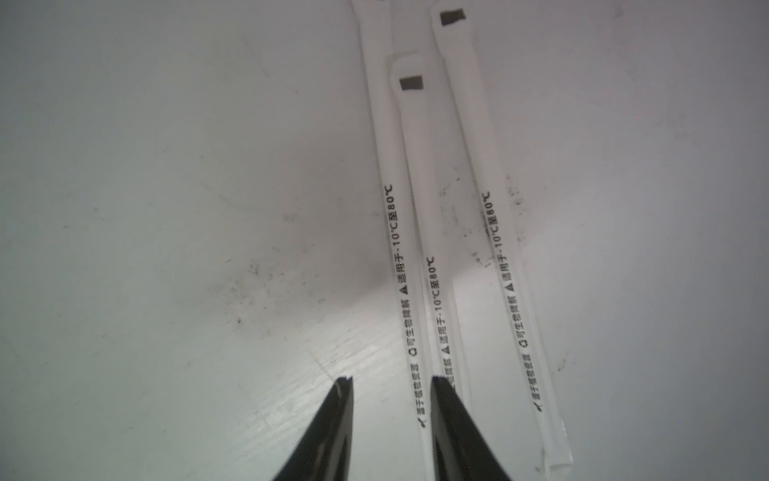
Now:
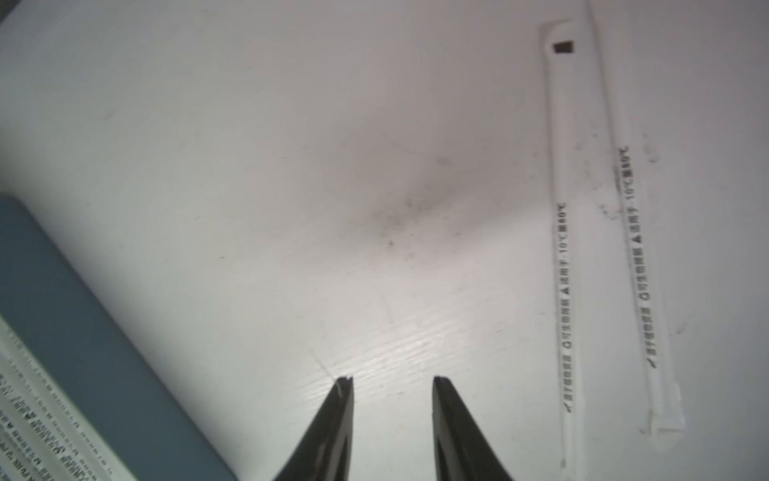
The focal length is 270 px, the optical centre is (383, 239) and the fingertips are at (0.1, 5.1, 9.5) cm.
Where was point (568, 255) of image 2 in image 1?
[443, 312]
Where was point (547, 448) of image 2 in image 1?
out of view
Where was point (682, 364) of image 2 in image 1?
[565, 403]
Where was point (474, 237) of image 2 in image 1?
[341, 304]
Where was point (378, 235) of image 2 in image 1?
[222, 312]
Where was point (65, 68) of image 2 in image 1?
out of view
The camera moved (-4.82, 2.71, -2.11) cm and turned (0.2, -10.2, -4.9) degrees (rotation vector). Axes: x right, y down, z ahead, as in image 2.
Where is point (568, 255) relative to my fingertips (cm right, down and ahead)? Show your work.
Match in image 1: (443, 312)
Lens distortion: small
With the camera's turn undone = (443, 312) rotated by (-0.2, 10.2, 4.9) degrees = (489, 324)
Parallax in x = 489 − 568 = -79 px
Pixels from centre = 489 − 383 = 106 px
Depth = (focal length × move right − pixels from centre × move ahead) ÷ parallax = (270 × (-4.82) − 106 × (-2.11)) ÷ (-79) = (-1301.4 − (-223.66)) ÷ (-79) = -1077.74 ÷ (-79) = 13.6 cm
Right of the camera = (x − centre x) × depth ÷ focal length = (568 − 383) × 13.6 ÷ 270 = 9.3 cm
Down from the camera = (y − centre y) × depth ÷ focal length = (255 − 239) × 13.6 ÷ 270 = 0.8 cm
From the fingertips = (right, down, depth) − fingertips = (9.3, 0.8, 13.6) − (0.1, 5.1, 9.5) = (9.2, -4.3, 4.1) cm
Would closing now pinch that exact spot? no
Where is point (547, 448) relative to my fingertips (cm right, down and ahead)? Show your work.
Match in image 1: out of view, so can't triangulate
Depth ≈ 16.3 cm
Right of the camera ≈ 9.9 cm
Down from the camera ≈ 11.8 cm
From the fingertips = (right, down, depth) − fingertips = (9.9, 11.8, 16.3) − (0.1, 5.1, 9.5) = (9.8, 6.7, 6.8) cm
Would closing now pinch that exact spot? no
